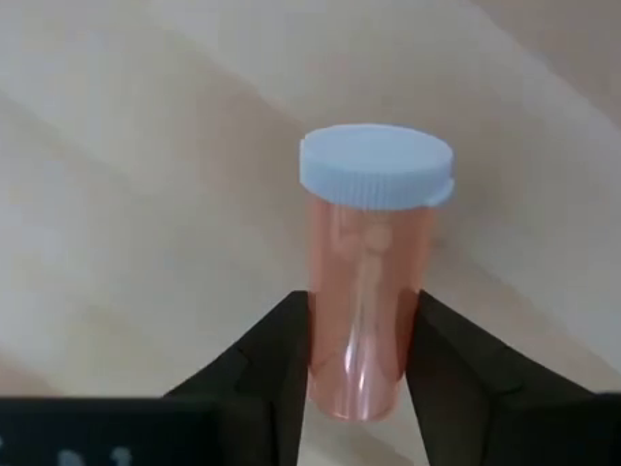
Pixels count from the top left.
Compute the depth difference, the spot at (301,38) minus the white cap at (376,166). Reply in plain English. Behind the white cap at (376,166), at a greater camera distance, sits the spot at (301,38), by 33 mm.
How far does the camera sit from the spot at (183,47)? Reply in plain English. From the look of it, the spot at (183,47) is 110 mm from the camera.
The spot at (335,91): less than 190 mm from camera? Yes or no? Yes.
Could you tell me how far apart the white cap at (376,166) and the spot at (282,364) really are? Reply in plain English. The Euclidean distance from the white cap at (376,166) to the spot at (282,364) measures 35 mm.
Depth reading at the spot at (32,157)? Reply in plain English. The depth of the spot at (32,157) is 131 mm.
